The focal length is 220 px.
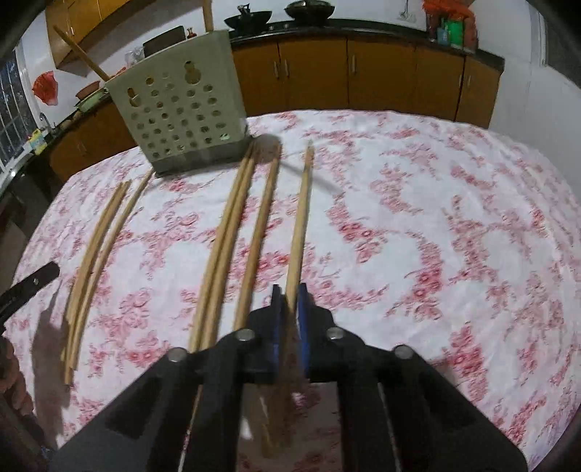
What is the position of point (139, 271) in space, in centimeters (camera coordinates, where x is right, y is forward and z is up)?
(-12.8, 15.8, -3.0)

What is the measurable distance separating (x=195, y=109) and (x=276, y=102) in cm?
123.8

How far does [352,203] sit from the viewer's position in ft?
0.581

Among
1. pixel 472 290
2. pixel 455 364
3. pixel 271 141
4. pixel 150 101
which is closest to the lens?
pixel 455 364

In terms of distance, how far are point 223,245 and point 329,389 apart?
0.120 metres

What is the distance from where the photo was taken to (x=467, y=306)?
4.26 inches

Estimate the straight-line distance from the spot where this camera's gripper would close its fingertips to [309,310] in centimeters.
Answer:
3.5

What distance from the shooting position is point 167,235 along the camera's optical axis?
0.179m

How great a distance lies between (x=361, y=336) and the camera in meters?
0.114

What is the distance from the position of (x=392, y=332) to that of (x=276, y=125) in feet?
0.916

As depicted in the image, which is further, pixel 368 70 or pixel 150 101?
pixel 368 70

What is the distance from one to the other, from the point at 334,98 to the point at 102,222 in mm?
1355

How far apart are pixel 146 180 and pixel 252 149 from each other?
0.148 m

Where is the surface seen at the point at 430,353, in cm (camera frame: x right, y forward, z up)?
(8.3, 9.8, -6.8)

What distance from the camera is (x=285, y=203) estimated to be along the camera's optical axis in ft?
0.607

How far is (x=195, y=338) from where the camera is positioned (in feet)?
0.395

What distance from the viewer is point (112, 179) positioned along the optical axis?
10.89 inches

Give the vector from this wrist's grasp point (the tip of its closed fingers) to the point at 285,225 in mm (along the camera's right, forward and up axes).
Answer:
(-4, 41, 45)

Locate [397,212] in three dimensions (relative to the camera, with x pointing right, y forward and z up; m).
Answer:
(0.088, 0.166, 0.020)

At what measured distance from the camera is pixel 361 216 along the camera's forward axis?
0.549ft

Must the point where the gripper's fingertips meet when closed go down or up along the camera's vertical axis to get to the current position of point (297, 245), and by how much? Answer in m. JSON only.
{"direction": "up", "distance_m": 0.030}

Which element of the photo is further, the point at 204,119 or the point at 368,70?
the point at 368,70

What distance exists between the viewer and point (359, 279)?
13.6cm

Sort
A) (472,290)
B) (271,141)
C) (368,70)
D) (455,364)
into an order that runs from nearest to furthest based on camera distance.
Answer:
(455,364) → (472,290) → (271,141) → (368,70)

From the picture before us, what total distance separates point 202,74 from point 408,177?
21.8 centimetres

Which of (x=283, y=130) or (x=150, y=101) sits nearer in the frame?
(x=150, y=101)

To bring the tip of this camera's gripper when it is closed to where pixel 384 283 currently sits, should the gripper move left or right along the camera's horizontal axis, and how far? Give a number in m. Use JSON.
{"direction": "right", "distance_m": 0.059}
